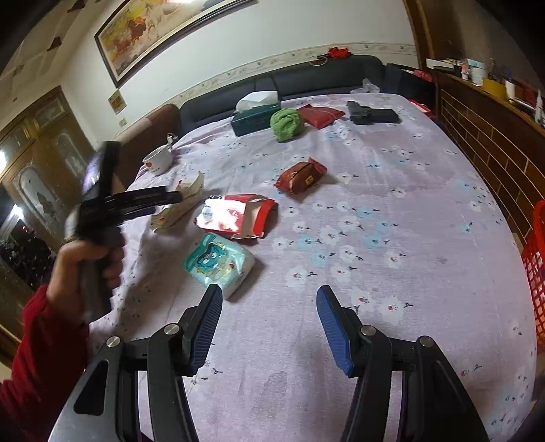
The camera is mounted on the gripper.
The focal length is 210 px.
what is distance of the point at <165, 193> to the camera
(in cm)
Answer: It's roughly 24.8 centimetres from the lens.
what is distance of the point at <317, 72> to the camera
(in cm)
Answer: It's roughly 110.1 centimetres from the lens.
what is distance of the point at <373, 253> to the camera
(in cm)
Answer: It's roughly 18.5 centimetres from the lens.
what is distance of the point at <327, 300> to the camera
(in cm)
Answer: It's roughly 10.1 centimetres from the lens.
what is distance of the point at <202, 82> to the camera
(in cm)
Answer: It's roughly 151.3 centimetres from the lens.
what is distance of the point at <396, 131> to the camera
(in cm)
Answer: It's roughly 32.5 centimetres from the lens.
